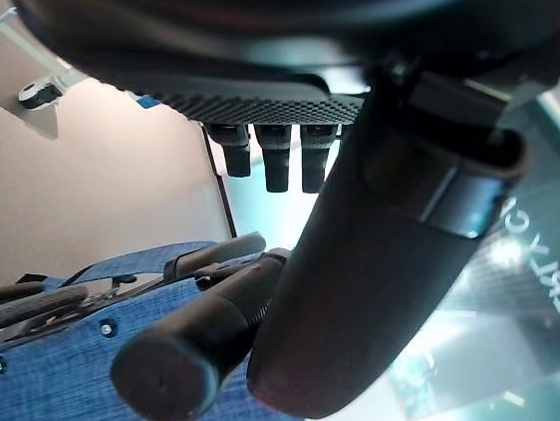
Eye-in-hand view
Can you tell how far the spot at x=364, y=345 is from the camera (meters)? about 0.066m
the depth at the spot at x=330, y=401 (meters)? about 0.074m
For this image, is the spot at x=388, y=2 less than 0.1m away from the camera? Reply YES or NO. YES
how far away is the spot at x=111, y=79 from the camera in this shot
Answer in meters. about 0.063m
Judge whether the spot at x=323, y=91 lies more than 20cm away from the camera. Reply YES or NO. NO
